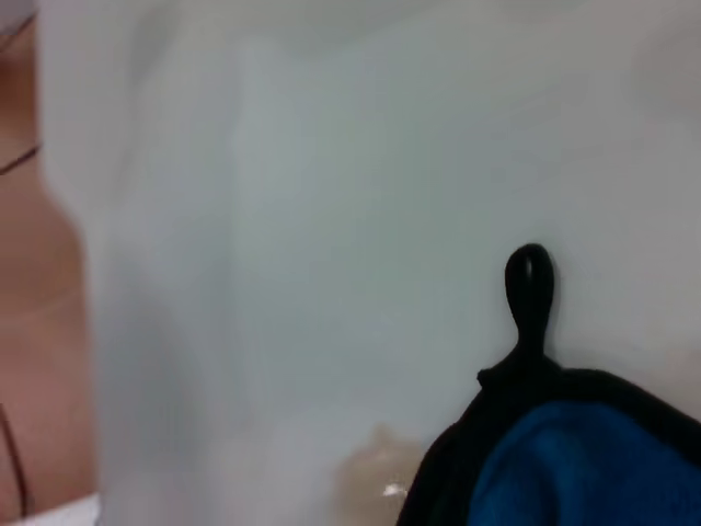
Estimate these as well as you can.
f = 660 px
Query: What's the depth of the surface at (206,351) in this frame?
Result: About 11.5 inches
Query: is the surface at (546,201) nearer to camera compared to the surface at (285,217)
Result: Yep
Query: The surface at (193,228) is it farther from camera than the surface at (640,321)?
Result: Yep
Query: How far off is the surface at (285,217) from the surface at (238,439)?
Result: About 3.8 inches
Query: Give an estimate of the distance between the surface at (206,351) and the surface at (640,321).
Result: About 7.0 inches
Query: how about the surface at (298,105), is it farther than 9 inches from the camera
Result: Yep
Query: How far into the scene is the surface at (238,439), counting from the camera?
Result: About 10.8 inches
